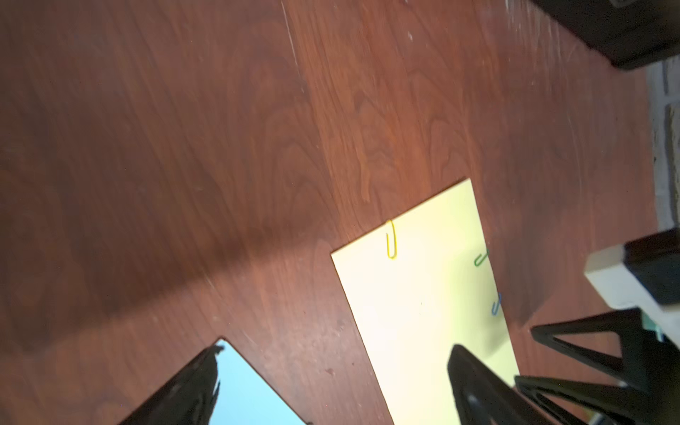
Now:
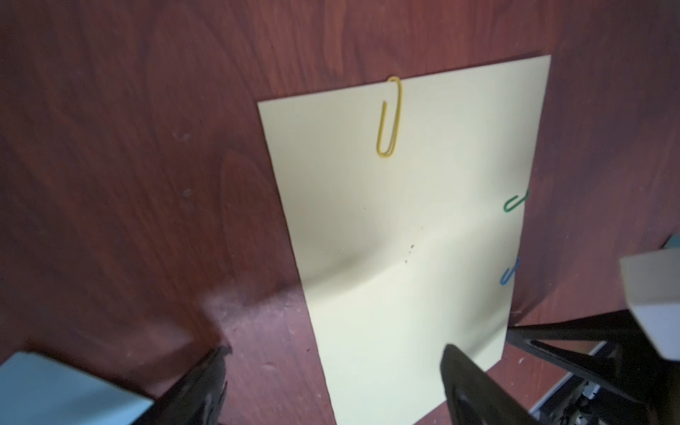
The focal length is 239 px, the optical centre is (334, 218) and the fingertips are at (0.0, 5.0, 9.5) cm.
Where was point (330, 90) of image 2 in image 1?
[359, 237]
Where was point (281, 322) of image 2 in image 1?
[338, 339]
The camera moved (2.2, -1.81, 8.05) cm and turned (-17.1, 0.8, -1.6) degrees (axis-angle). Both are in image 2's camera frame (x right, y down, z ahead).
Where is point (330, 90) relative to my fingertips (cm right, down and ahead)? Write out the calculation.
Match in image 1: (359, 237)
Lens distortion: small, but non-square pixels can throw off triangulation
Depth ≈ 8.6 cm
Right of the camera ≈ -0.2 cm
Down from the camera ≈ -4.3 cm
From the fingertips = (right, down, depth) − fingertips = (-0.2, -4.3, 8.6) − (0.0, 5.0, 9.5) = (-0.2, -9.3, -0.9) cm
Is that point where the fingertips would close? no
